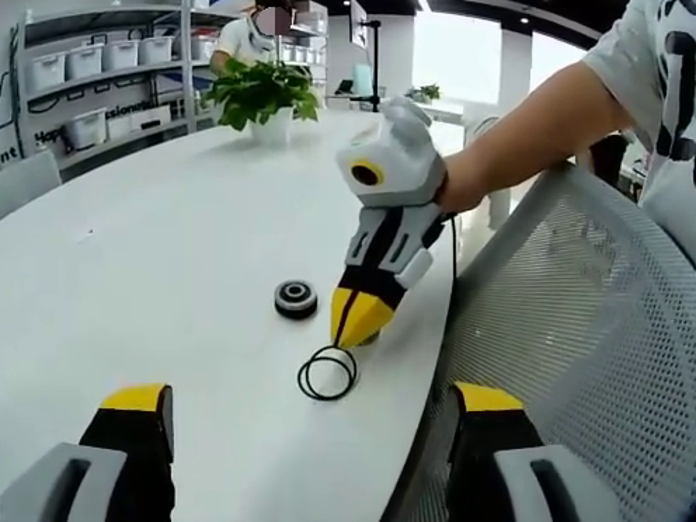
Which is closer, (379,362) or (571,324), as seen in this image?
(571,324)

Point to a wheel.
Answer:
(296,298)

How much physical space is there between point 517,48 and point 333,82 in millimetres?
3694

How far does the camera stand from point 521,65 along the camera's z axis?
12.842 feet

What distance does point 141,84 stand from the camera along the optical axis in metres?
1.964

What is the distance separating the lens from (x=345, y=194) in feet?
1.835

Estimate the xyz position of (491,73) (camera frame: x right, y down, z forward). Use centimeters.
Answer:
(274.2, -339.5, 422.0)

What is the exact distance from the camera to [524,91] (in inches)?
163.52

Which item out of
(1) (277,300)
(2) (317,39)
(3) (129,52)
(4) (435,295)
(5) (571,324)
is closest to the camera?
(5) (571,324)

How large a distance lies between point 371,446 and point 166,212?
1.656ft

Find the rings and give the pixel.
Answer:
(329, 372)

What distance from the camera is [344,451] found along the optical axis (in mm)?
182

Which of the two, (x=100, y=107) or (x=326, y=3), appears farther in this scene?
(x=326, y=3)

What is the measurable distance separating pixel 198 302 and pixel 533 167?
15.40 inches

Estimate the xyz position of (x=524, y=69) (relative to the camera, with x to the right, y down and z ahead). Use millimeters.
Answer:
(3362, -3467, 3933)

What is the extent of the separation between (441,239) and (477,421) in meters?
0.379

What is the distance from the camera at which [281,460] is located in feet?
0.558

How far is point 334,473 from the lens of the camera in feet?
0.546

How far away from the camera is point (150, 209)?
0.477m
